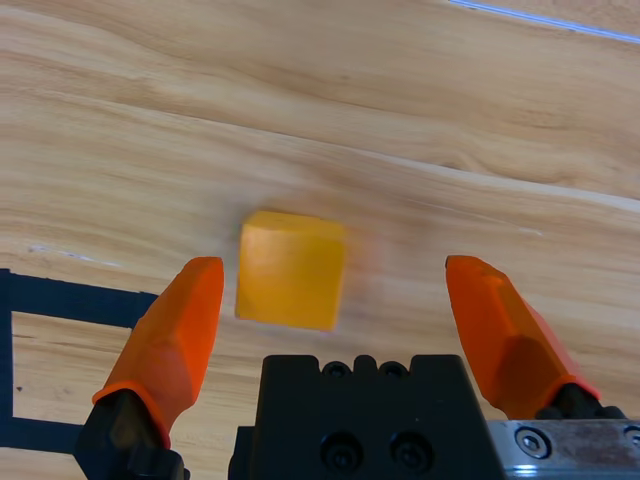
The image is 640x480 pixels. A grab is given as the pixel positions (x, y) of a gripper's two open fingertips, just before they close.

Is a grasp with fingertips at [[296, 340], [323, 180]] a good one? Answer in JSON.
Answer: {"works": true}

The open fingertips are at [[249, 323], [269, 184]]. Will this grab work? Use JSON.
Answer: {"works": true}

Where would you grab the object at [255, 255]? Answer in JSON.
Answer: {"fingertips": [[223, 251], [359, 272]]}

